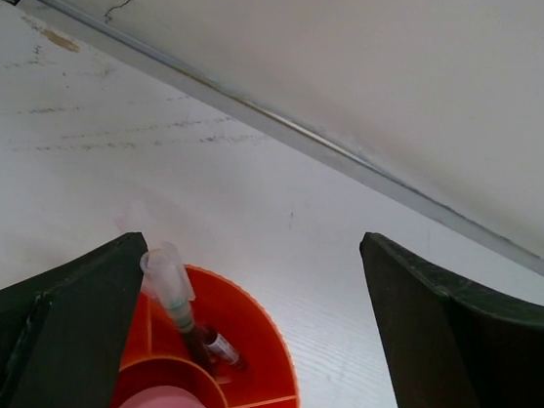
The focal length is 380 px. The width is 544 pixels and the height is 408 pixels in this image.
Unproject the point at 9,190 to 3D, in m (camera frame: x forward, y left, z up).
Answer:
(0.264, 0.184, 0.009)

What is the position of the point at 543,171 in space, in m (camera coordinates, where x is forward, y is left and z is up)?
(0.324, -0.232, 0.028)

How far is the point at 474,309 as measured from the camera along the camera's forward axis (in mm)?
74

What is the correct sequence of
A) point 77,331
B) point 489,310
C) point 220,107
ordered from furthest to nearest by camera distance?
1. point 220,107
2. point 77,331
3. point 489,310

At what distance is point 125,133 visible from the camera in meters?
0.30

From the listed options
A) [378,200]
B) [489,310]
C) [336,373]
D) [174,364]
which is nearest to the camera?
[489,310]

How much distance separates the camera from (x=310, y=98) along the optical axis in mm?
344

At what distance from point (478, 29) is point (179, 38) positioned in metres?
0.23

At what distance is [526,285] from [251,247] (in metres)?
0.31

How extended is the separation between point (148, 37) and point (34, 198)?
17.5 centimetres

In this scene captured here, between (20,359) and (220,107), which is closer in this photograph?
(20,359)

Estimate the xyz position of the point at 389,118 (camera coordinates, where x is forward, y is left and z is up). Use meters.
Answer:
(0.333, -0.102, 0.075)

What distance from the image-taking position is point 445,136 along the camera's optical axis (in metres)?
0.33

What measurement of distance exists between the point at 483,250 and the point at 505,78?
21.0cm

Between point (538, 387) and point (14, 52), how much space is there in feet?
1.21

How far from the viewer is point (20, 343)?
75mm

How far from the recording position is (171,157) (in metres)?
0.31

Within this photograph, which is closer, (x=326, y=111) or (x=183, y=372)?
(x=183, y=372)

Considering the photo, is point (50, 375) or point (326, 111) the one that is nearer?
point (50, 375)

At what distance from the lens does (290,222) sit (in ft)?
1.10

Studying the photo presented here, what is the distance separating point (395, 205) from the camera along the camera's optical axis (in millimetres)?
380

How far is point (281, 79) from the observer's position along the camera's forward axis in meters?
0.34

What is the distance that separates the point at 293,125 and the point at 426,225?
0.17 m
